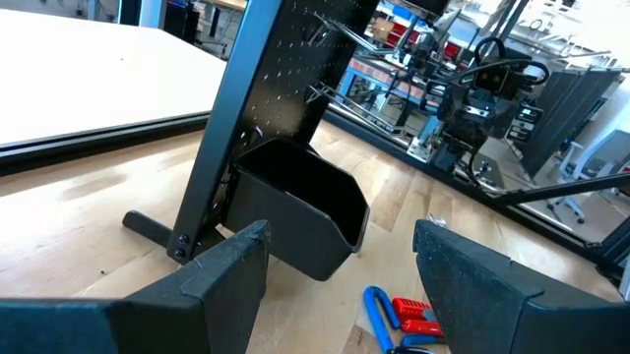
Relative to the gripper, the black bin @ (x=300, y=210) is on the left.
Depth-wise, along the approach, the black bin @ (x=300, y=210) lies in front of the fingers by 106 mm.
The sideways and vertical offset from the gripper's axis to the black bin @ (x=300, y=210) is 22 mm to the left and 41 mm down.
